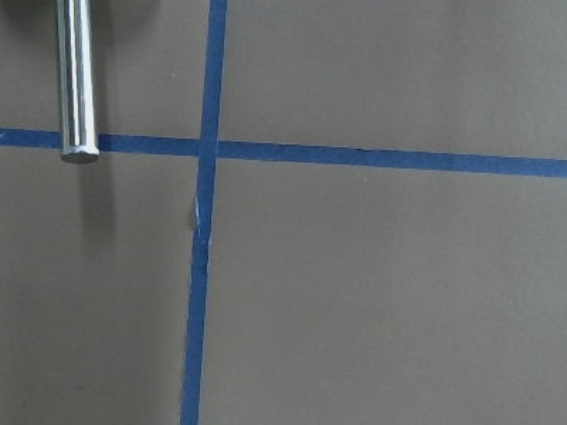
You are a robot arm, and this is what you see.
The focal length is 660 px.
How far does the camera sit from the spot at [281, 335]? 36.4 centimeters
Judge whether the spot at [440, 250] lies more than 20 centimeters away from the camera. yes
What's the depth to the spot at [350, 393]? 36.3 centimeters
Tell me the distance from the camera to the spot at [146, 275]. 36.4 centimeters
